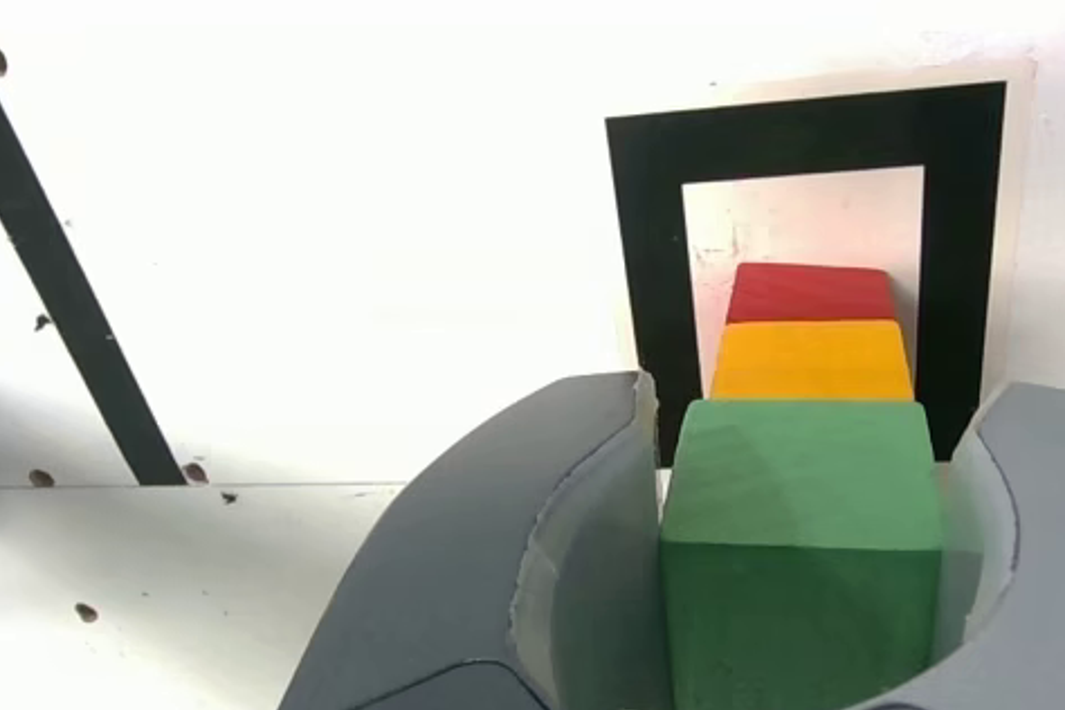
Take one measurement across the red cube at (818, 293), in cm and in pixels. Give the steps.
Actual size ≈ 4.1 cm
Opposite edges: (731, 293), (893, 293)
Size in the image = 893 - 731 = 162 px
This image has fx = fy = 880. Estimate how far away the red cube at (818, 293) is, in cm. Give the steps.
Depth = focal length · actual size / size in the image = 880 · 4.1 / 162 = 22.3 cm
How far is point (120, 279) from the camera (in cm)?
26.8
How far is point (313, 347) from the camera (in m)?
0.27
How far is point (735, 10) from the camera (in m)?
0.20
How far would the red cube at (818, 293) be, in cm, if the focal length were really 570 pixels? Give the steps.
Depth = focal length · actual size / size in the image = 570 · 4.1 / 162 = 14.4 cm
